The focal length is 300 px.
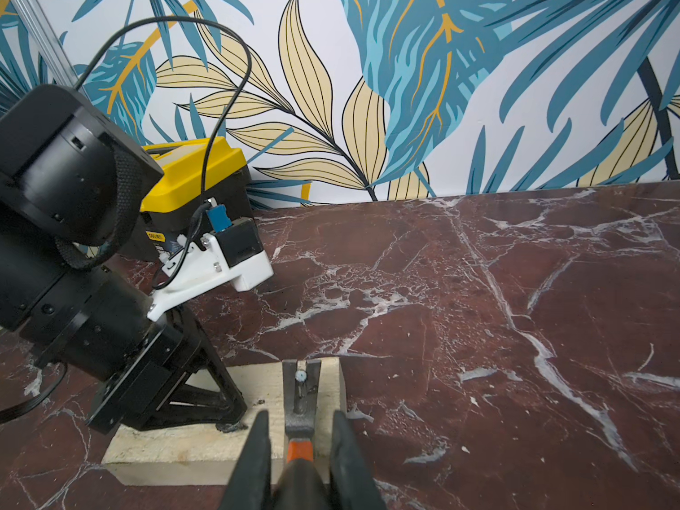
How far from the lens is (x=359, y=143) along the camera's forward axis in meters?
0.589

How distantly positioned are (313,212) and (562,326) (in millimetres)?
416

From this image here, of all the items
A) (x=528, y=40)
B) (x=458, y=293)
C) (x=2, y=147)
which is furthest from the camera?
(x=528, y=40)

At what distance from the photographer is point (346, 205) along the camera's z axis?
1.990ft

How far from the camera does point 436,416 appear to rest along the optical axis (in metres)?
0.268

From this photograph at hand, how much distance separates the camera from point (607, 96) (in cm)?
48.6

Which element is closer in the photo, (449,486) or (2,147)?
(2,147)

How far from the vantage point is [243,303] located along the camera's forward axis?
418mm

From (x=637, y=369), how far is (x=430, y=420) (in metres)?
0.170

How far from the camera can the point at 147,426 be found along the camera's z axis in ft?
0.595

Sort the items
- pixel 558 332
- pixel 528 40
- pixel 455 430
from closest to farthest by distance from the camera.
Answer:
pixel 455 430
pixel 558 332
pixel 528 40

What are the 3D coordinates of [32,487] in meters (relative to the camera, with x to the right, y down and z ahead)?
(-0.295, 0.209, 0.252)

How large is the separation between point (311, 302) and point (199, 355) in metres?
0.213

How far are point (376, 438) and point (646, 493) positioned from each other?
6.49 inches

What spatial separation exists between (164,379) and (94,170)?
11.9 centimetres

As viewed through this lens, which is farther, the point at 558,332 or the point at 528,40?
the point at 528,40

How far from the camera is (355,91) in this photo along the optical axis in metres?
0.544

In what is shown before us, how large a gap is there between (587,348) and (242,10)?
0.647m

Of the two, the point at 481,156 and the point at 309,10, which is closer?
the point at 309,10

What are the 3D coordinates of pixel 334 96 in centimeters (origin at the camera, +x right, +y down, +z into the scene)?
(-1.4, -27.0, 55.4)

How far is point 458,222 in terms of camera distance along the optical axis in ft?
1.619

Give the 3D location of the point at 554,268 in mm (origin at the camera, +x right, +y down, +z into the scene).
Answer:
(242, 14, 386)

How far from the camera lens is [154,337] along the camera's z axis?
16.8 cm
